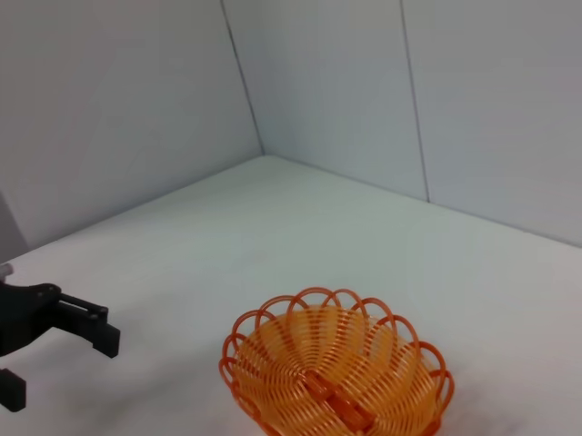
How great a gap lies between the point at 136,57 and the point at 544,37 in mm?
575

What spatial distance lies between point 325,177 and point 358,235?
0.202 metres

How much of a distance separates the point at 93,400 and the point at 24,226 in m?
0.432

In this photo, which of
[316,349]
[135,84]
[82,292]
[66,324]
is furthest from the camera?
[135,84]

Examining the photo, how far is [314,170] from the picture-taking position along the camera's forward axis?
2.710 ft

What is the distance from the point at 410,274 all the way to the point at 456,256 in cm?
4.9

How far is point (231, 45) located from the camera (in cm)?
86.9

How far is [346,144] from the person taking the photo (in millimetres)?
725

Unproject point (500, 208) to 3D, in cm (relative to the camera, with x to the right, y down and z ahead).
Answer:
(20.0, -1.1, 54.4)

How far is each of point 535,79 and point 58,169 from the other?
2.098 ft

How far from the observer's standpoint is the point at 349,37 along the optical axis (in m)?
0.622

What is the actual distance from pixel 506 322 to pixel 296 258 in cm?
23.6

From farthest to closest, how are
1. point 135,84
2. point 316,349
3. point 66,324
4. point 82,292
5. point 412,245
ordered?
point 135,84
point 82,292
point 412,245
point 316,349
point 66,324

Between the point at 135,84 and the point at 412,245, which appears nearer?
the point at 412,245

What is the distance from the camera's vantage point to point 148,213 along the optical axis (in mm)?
825

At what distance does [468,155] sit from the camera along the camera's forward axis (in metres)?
0.548

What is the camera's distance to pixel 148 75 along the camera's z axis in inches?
32.32

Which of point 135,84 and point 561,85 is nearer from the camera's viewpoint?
point 561,85

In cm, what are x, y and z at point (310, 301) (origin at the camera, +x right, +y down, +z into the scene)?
(1.3, 7.6, 51.0)

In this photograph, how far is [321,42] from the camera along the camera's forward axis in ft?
2.196

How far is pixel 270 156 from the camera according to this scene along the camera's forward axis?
937mm

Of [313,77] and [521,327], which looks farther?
[313,77]

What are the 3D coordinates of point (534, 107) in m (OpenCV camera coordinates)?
(0.197, -0.093, 0.461)
